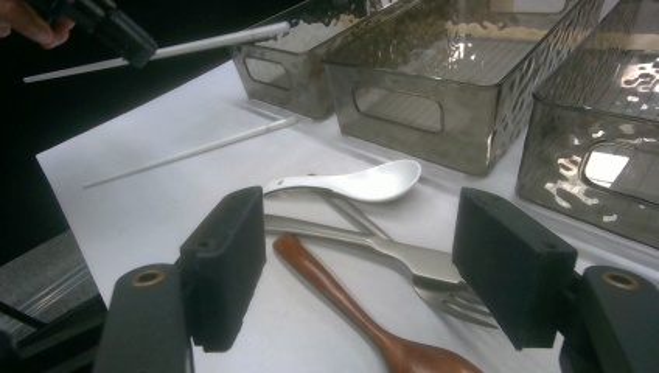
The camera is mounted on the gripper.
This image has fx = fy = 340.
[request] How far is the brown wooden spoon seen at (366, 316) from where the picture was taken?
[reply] Around 190 mm
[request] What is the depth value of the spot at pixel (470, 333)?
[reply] Around 176 mm
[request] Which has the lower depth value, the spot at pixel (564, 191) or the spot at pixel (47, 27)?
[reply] The spot at pixel (564, 191)
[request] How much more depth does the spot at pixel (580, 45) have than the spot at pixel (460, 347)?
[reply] Around 40 mm
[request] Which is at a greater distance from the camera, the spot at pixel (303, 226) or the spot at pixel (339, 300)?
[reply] The spot at pixel (303, 226)
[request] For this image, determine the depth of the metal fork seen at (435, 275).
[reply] Around 194 mm
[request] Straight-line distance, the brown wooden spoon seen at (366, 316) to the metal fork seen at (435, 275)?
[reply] Around 46 mm
